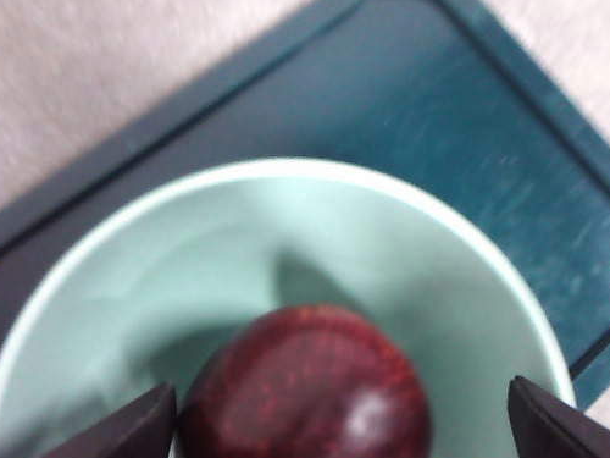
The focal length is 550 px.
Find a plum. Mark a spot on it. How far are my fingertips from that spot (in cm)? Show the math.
Where the fingertips would meet: at (349, 395), depth ≈ 12.3 cm
Plum: at (303, 428), depth ≈ 10.9 cm
Forward = object depth - fingertip depth = 10.9 - 12.3 = -1.4 cm
Right of the fingertips ≈ -0.9 cm
Down from the fingertips ≈ 0.3 cm
Distance = sqrt(forward^2 + right^2 + down^2) = sqrt((-1.4)^2 + (-0.9)^2 + 0.3^2) = 1.7 cm
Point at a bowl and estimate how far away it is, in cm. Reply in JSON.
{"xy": [458, 286], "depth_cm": 13.9}
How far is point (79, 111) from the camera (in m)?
0.18
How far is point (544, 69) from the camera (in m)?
0.20
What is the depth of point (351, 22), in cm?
19.7
